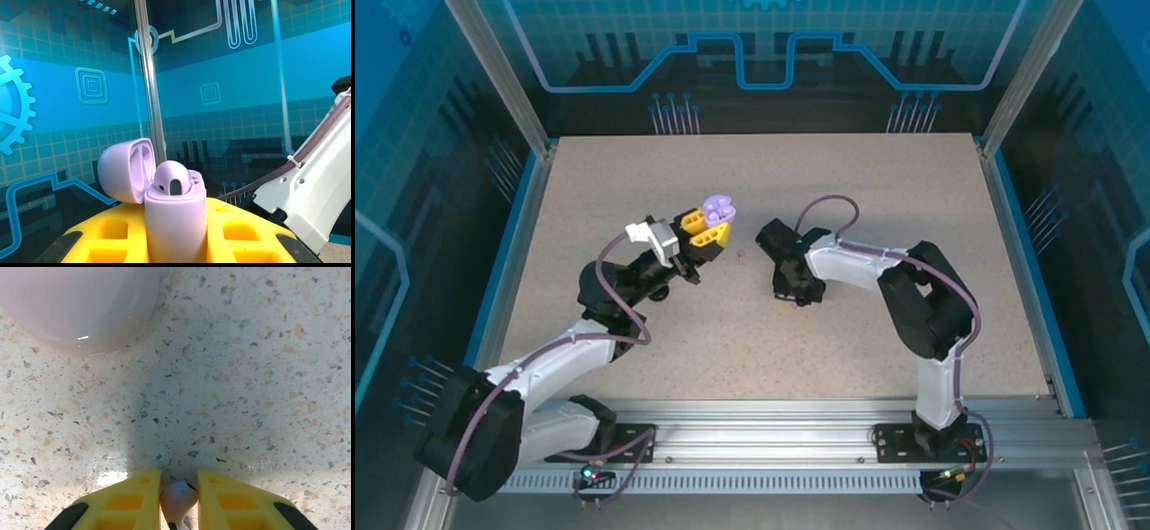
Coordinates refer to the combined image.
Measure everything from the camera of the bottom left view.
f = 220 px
Query: Camera distance of the pale lilac earbud @ (179, 500)?
A. 20 mm
B. 170 mm
C. 84 mm
D. 41 mm
Result: C. 84 mm
Query: What's the camera's distance to the spot at (200, 518)?
A. 79 mm
B. 37 mm
C. 170 mm
D. 17 mm
Result: A. 79 mm
Query: What's the camera's distance to the spot at (216, 494)?
A. 47 mm
B. 69 mm
Result: B. 69 mm
Query: how far away is the spot at (225, 483) from the camera in this shot
A. 76 mm
B. 114 mm
C. 50 mm
Result: A. 76 mm
Query: More than 200 mm between the camera and the spot at (209, 281)?
A. No
B. Yes
Result: A. No
Query: How far away from the viewer does the spot at (72, 409) sit?
A. 187 mm
B. 41 mm
C. 397 mm
D. 88 mm
Result: D. 88 mm
